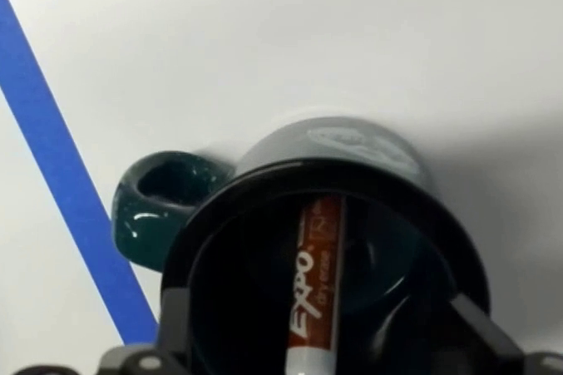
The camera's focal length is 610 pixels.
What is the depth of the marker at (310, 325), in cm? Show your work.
True size ≈ 1.7 cm
Endpoints: (289, 324), (338, 327)
Size in pixels = √((338 − 289)² + (327 − 324)²) = 49 px
Distance = focal length × true size / size in pixels = 610 × 1.7 / 49 = 21.2 cm
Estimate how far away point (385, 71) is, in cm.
24.4
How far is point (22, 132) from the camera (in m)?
0.292
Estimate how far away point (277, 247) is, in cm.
26.8
